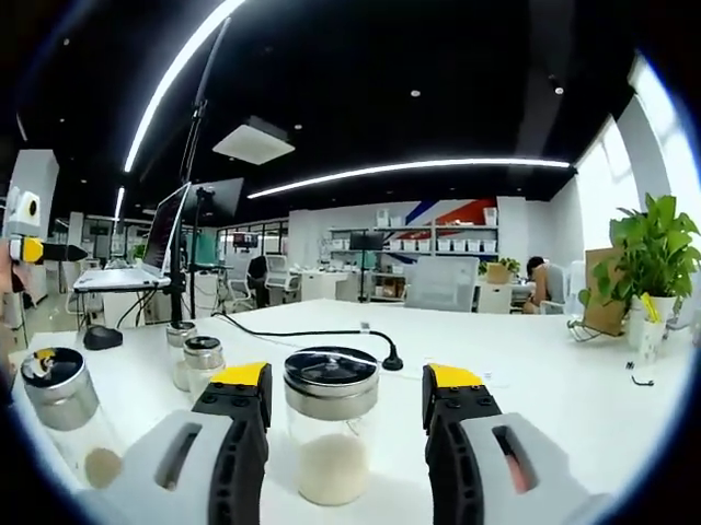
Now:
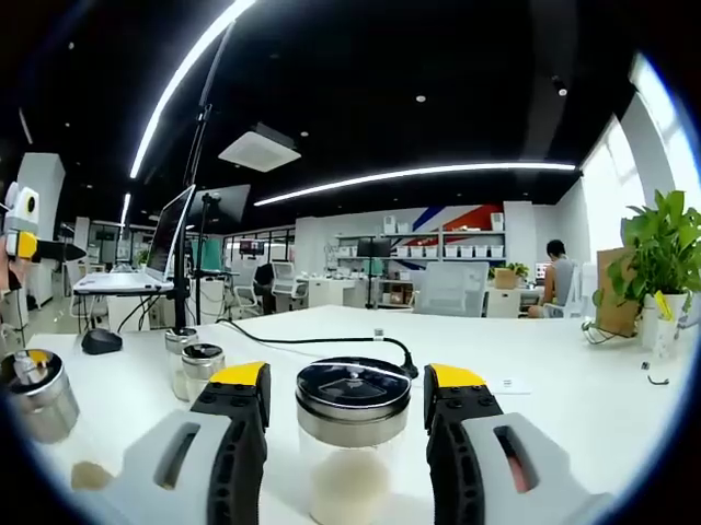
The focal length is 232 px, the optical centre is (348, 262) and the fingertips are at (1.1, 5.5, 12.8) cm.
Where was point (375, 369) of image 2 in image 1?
[350, 357]
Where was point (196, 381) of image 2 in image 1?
[196, 371]
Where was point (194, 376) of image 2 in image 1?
[194, 366]
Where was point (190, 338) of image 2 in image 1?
[189, 331]
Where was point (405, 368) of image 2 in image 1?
[388, 359]
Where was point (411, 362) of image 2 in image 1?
[396, 354]
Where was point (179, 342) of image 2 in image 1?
[179, 336]
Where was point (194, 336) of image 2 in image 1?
[193, 329]
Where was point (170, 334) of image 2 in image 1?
[170, 328]
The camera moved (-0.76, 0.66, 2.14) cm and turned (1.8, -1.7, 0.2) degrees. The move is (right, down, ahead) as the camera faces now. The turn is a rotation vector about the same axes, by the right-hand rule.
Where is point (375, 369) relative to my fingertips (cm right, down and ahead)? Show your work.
In image 1: (350, 357)
Lens distortion: too large to triangulate
Estimated depth ≈ 10.6 cm
Right of the camera ≈ 1.4 cm
Down from the camera ≈ 5.4 cm
From the fingertips = (right, down, depth) − fingertips = (1.4, 5.4, 10.6) − (1.1, 5.5, 12.8) = (0.3, -0.1, -2.2) cm
Between the fingers? yes
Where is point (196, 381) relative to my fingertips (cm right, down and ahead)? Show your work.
In image 1: (196, 371)
Lens distortion: too large to triangulate
Estimated depth ≈ 15.6 cm
Right of the camera ≈ -13.8 cm
Down from the camera ≈ 10.8 cm
From the fingertips = (right, down, depth) − fingertips = (-13.8, 10.8, 15.6) − (1.1, 5.5, 12.8) = (-14.9, 5.3, 2.8) cm
Between the fingers? no
